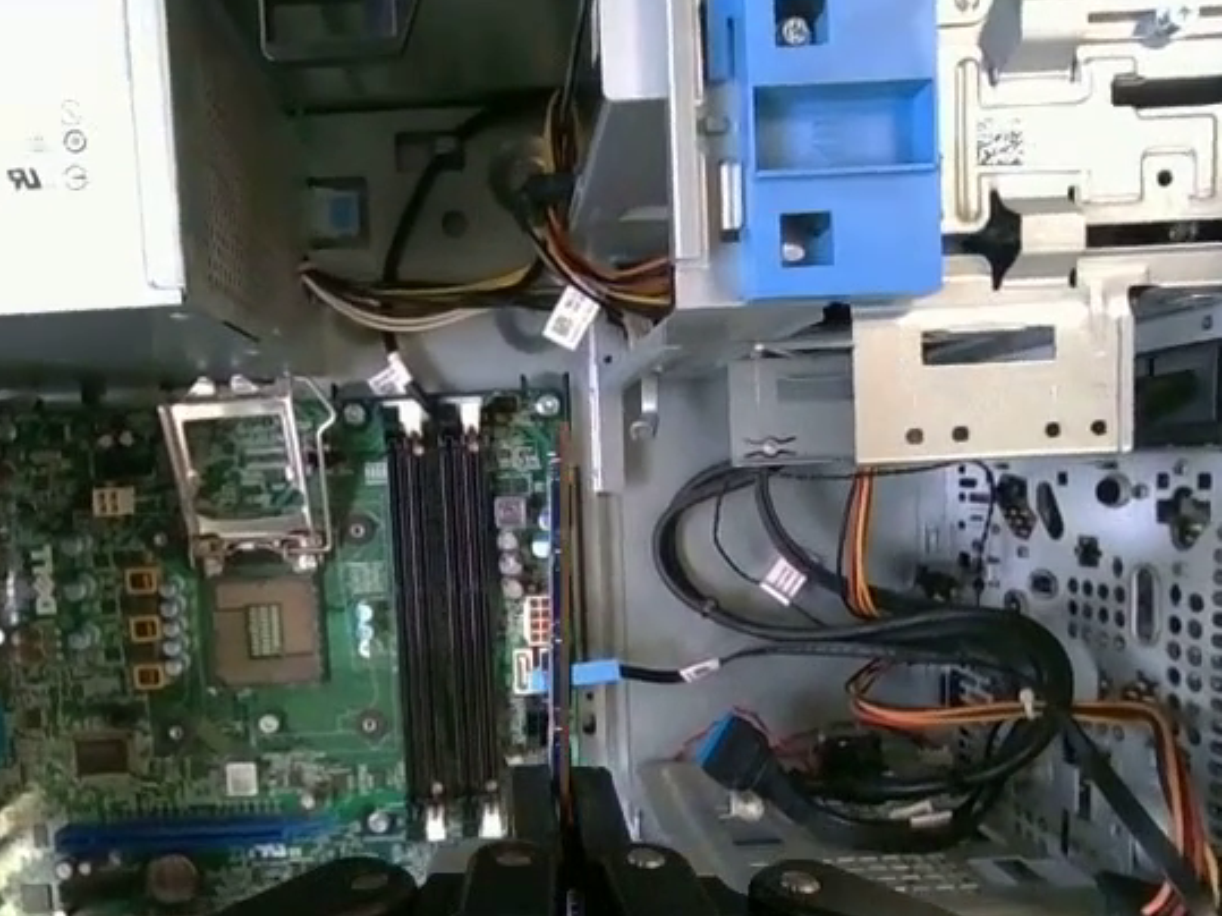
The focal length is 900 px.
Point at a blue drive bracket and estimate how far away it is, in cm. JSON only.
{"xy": [821, 80], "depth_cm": 17.7}
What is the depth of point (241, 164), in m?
0.243
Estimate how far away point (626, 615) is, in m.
0.357
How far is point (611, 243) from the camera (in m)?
0.302
